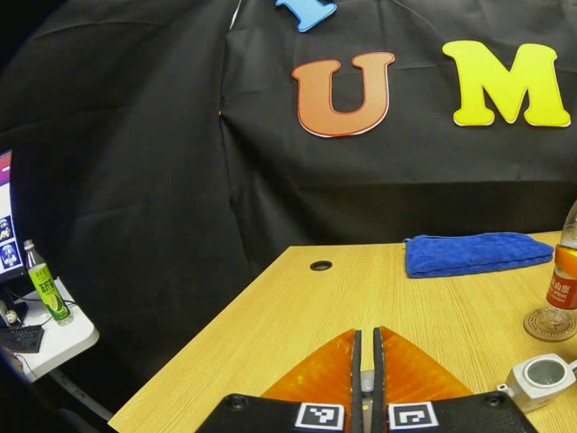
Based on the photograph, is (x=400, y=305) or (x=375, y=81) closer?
(x=400, y=305)

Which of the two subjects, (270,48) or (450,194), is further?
(270,48)

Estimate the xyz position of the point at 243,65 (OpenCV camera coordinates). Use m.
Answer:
(-0.203, -0.583, 0.799)

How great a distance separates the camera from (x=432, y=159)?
1.912ft

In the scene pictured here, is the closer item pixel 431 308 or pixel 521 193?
pixel 431 308

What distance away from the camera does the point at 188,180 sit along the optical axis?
2.473ft

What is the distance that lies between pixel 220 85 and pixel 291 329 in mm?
862

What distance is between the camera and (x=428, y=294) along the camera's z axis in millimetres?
394

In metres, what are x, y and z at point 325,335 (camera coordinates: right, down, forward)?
(0.042, 0.191, 0.346)

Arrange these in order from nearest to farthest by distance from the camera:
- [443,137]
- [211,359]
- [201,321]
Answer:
[211,359], [443,137], [201,321]

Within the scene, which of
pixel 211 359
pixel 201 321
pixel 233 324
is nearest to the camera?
pixel 211 359

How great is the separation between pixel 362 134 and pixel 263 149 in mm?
306

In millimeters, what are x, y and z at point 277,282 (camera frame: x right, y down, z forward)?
(-28, 154, 546)

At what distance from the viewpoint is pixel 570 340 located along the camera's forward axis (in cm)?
16.0

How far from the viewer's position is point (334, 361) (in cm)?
10.3

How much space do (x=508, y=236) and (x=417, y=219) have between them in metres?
0.244

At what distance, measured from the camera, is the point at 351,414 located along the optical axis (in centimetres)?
6.4

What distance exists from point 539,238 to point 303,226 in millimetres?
685

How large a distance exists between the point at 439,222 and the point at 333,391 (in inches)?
25.60

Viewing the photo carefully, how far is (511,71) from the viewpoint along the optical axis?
42.0cm

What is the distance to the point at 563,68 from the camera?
31.9cm

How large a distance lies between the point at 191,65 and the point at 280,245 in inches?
29.36

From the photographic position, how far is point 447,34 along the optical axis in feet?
1.617
